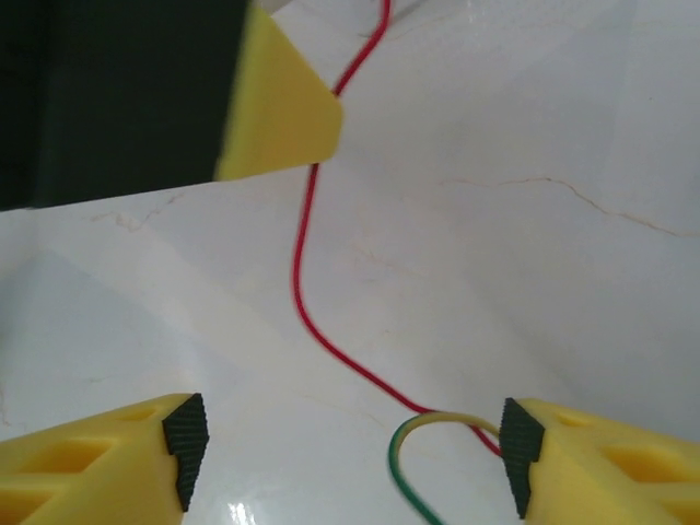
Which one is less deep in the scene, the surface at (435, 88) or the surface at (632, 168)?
The surface at (632, 168).
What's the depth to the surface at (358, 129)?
Estimated at 13.0 inches.
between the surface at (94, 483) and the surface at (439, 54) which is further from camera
I'd go with the surface at (439, 54).
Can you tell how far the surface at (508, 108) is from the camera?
Approximately 11.3 inches.
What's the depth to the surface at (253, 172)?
The depth is 3.6 inches.
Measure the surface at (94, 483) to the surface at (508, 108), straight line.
About 11.9 inches.
